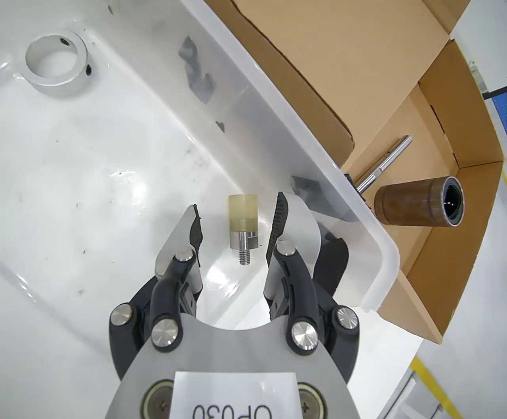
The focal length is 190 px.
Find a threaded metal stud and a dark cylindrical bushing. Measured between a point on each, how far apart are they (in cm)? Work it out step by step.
Threaded metal stud: pixel (242, 223), depth ≈ 15.9 cm
Dark cylindrical bushing: pixel (420, 202), depth ≈ 19.0 cm
Difference across the image ≈ 18.8 cm
Depth difference = 19.0 − 15.9 = 3.1 cm
Total distance = √(difference across the image² + depth difference²) = √(18.8² + 3.1²) = 19.1 cm
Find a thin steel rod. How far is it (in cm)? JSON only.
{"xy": [386, 162], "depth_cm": 23.6}
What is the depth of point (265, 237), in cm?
18.7
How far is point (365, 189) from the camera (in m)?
0.22
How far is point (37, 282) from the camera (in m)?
0.13
